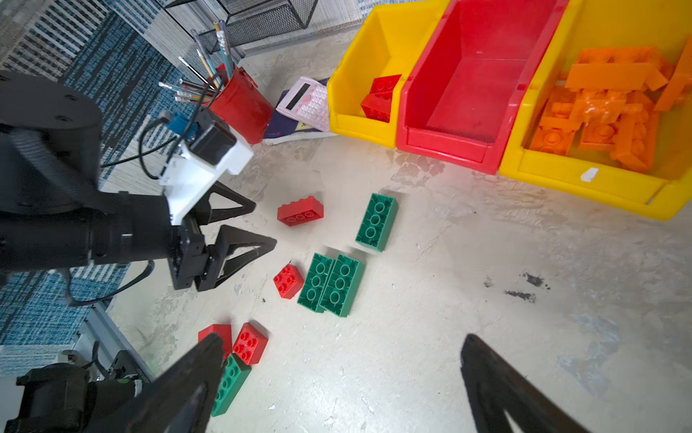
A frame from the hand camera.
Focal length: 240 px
Question: Which direction, right or left, would a camera pan that heads toward the yellow bin seen at x=599, y=23?
Options: left | right
Answer: right

Question: Is the claim 'the yellow bin seen at x=599, y=23 is not on the right side of the photo' correct?
Options: yes | no
Answer: no

